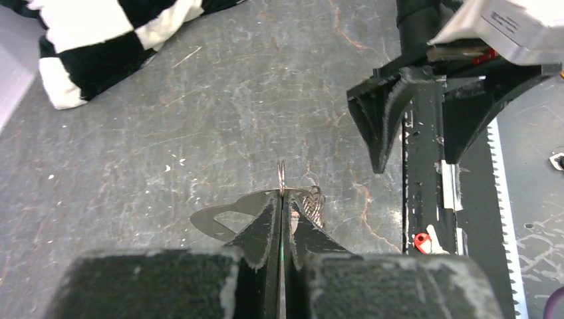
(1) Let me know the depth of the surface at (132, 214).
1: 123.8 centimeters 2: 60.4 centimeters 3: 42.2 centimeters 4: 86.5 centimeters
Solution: 3
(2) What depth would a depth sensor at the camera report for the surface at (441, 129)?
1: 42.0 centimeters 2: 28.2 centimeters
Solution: 1
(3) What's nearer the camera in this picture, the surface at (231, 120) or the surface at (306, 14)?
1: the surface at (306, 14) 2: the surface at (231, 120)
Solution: 2
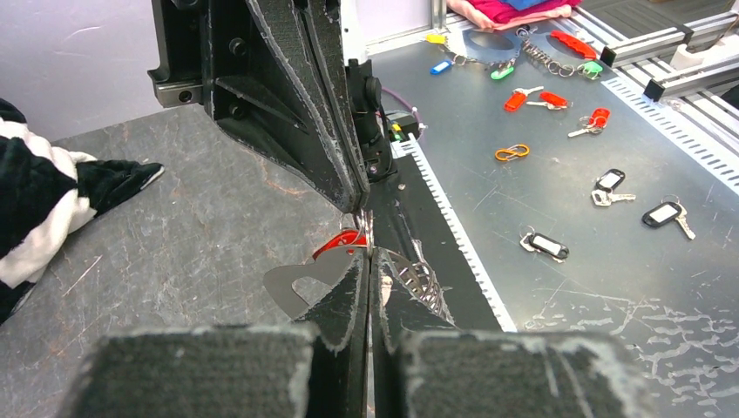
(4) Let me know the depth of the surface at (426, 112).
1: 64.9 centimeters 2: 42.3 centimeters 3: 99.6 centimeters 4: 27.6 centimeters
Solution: 1
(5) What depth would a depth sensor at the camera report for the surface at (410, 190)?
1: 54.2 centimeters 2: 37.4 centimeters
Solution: 1
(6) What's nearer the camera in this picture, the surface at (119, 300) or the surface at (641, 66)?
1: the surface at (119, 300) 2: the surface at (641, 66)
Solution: 1
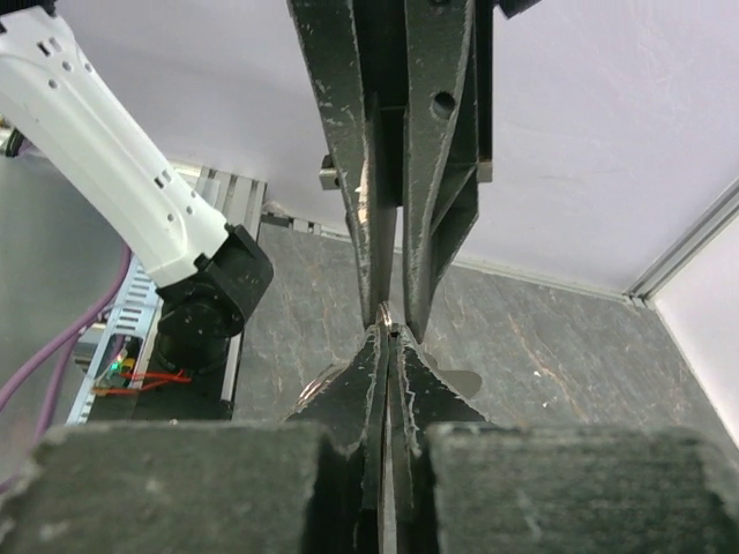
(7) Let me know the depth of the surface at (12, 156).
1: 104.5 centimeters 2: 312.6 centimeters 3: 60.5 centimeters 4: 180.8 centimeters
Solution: 3
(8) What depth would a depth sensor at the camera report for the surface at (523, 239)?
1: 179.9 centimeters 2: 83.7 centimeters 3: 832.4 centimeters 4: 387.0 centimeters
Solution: 2
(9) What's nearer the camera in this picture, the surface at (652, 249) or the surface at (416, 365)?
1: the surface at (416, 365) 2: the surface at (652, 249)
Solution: 1
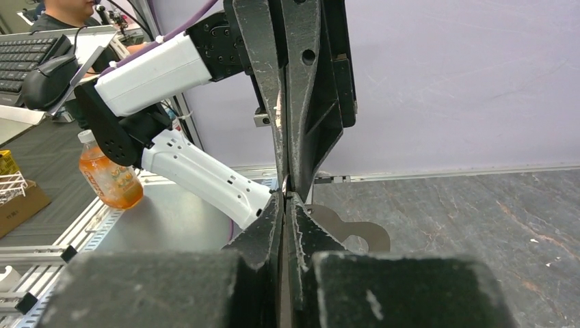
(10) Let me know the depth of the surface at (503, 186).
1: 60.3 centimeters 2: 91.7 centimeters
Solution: 1
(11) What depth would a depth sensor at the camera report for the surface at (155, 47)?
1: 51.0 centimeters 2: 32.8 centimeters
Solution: 2
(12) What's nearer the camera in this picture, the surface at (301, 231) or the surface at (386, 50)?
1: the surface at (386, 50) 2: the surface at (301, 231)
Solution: 2
